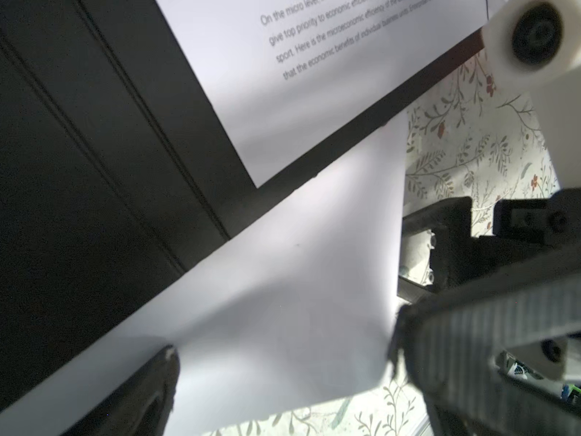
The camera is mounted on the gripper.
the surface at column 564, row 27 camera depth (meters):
0.08
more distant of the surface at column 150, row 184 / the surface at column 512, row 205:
surface at column 512, row 205
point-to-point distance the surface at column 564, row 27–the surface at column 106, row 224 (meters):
0.16
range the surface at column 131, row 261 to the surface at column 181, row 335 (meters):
0.03
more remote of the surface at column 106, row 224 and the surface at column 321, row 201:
surface at column 321, row 201
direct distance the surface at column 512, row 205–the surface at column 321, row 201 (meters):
0.11
